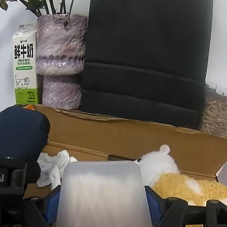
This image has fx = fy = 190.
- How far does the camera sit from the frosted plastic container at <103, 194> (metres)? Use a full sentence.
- Along the camera's viewing axis, the frosted plastic container at <103, 194> is 0.106 m out.
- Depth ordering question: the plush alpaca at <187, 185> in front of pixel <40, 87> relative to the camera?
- Yes.
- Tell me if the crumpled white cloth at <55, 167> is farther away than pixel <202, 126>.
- No.
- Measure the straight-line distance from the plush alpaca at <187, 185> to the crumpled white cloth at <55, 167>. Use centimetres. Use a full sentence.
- The distance separating the plush alpaca at <187, 185> and the crumpled white cloth at <55, 167> is roughly 15.3 cm.
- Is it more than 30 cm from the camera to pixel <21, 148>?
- No.
